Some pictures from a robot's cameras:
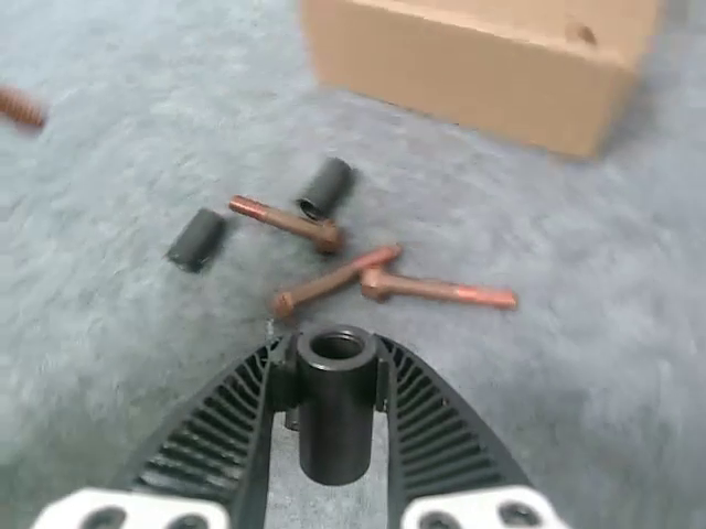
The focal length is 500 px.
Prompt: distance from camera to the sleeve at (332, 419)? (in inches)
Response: 4.7

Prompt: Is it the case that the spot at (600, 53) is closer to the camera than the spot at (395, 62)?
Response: yes

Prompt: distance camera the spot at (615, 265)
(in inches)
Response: 9.8

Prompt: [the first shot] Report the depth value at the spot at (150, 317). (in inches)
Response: 10.5

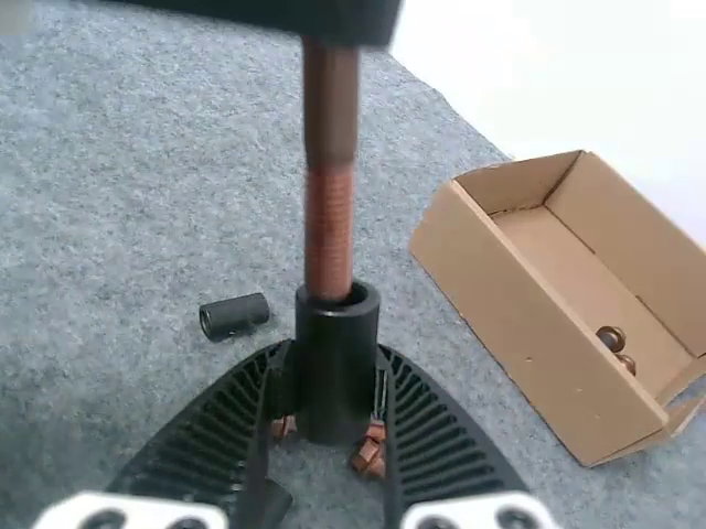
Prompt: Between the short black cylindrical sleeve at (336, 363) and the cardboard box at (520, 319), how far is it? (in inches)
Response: 8.5

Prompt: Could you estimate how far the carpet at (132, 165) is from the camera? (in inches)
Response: 13.0

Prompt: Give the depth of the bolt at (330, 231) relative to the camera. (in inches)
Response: 4.4

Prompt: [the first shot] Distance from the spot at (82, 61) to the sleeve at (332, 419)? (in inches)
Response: 15.1

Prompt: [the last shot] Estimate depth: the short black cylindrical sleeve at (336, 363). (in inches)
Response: 4.5

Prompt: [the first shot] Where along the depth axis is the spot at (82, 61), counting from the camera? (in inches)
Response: 15.3

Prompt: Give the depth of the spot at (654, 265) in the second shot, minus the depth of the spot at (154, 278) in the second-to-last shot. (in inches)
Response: 5.4

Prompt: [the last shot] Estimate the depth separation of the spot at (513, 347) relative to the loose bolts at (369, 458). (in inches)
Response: 2.7

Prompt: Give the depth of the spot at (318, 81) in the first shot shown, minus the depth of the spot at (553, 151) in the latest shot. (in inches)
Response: -5.9

